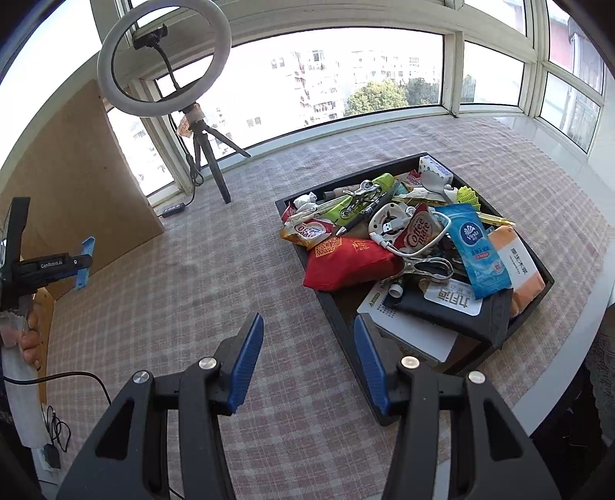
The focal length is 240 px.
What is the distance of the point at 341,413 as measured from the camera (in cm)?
22.3

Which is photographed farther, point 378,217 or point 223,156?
point 223,156

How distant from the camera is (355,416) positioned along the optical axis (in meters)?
0.22

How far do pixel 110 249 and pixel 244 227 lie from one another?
368 millimetres

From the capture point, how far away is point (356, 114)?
58.7 centimetres

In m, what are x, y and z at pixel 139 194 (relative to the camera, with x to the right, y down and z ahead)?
(-0.355, -0.130, 0.393)

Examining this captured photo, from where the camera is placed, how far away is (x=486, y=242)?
221 millimetres

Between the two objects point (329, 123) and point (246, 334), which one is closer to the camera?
point (246, 334)

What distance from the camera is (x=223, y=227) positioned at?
43.0cm

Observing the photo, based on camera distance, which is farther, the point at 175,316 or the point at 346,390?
the point at 175,316

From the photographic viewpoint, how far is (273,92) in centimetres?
48.2

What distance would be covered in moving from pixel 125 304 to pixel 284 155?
1.623ft

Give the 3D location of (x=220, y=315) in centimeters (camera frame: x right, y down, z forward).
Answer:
(-12.9, 8.6, 32.1)

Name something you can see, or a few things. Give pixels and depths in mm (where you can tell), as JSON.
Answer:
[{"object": "container", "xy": [338, 323], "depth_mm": 242}, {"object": "blue stand", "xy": [83, 277]}]

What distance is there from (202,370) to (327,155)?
1.735ft

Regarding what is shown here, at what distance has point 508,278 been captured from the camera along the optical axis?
0.662 ft

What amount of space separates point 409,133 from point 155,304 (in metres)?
0.71

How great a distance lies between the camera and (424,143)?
1.647 feet
